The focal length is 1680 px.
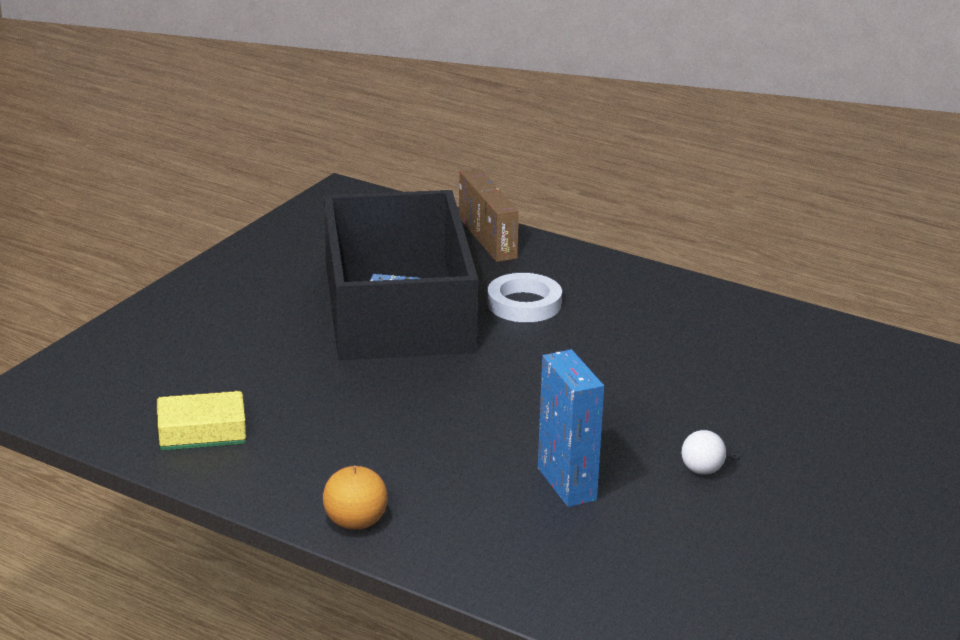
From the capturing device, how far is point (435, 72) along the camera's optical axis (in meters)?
5.939

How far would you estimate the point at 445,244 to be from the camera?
2648mm

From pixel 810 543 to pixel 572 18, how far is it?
4.029 meters

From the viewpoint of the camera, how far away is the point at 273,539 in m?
2.034

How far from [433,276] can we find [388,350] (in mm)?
252

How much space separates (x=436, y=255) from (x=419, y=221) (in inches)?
2.64

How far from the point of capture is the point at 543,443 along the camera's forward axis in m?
2.135

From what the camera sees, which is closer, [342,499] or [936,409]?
[342,499]

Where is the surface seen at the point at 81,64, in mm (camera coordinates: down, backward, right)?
(-904, -5943, -1410)

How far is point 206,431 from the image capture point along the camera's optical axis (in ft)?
7.173

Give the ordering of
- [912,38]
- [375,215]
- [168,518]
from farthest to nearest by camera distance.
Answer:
1. [912,38]
2. [168,518]
3. [375,215]

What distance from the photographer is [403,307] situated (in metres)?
2.369

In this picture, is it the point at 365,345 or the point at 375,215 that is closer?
the point at 365,345

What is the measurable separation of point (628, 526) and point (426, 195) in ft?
2.468

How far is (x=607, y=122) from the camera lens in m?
5.570

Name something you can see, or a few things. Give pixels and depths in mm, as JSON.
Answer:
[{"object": "sponge", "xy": [201, 420], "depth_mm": 2184}, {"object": "ball", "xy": [703, 452], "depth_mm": 2130}]

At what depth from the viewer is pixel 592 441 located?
2.061 metres

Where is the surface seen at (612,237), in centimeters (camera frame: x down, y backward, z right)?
(-23.7, -482.7, 38.1)
